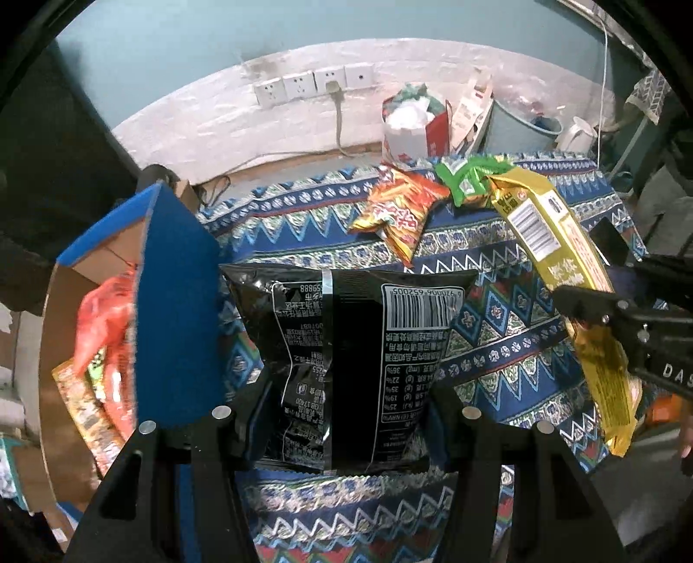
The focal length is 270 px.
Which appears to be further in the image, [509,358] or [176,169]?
[176,169]

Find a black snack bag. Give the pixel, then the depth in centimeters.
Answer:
(346,346), 7.9 centimeters

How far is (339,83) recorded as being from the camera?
1.926 feet

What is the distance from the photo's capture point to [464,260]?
10.15 inches

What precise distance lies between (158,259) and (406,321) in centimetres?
17.6

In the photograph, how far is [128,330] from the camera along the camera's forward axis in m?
0.160

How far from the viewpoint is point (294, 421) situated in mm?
87

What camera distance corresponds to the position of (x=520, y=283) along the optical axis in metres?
0.245

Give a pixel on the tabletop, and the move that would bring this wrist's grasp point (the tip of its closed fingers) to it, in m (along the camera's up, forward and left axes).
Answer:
(498, 346), offset (-0.018, 0.092, -0.149)

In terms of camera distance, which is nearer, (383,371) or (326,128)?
(383,371)

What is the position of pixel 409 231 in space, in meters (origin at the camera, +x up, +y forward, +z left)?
(0.054, 0.233, -0.059)

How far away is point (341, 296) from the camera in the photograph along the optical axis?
0.077 m

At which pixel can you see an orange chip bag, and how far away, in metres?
(398, 208), 0.221 metres

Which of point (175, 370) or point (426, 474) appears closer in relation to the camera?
point (175, 370)

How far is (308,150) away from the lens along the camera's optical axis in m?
0.808

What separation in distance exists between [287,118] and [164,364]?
79.1 centimetres

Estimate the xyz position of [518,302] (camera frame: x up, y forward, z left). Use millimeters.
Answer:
(-11, 237, -183)

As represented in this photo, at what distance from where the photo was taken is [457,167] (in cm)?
24.9

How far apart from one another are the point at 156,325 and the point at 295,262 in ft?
0.476

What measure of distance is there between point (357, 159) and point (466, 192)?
69.5 cm
